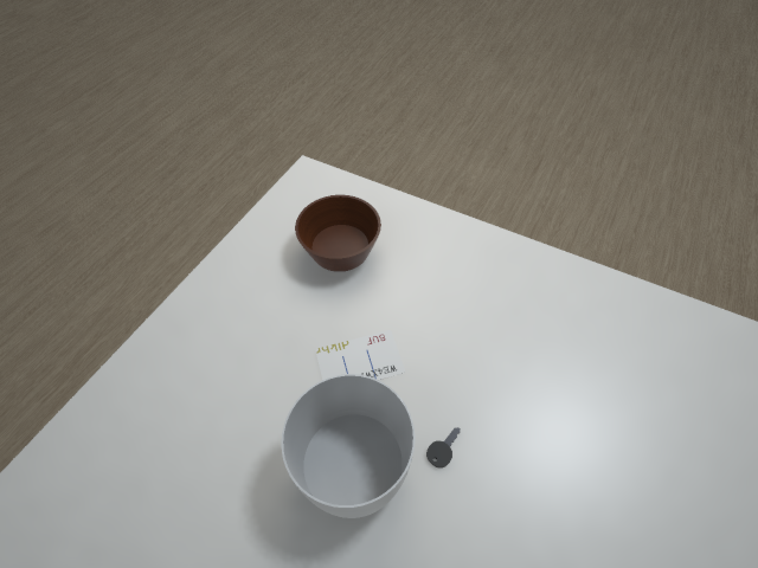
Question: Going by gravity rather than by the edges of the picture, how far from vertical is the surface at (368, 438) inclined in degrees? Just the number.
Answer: 90

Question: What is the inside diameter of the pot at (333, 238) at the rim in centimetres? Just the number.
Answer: 9.5

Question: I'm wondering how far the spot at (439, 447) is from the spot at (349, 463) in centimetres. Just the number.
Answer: 8.6

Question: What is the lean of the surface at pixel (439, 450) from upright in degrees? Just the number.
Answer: 90

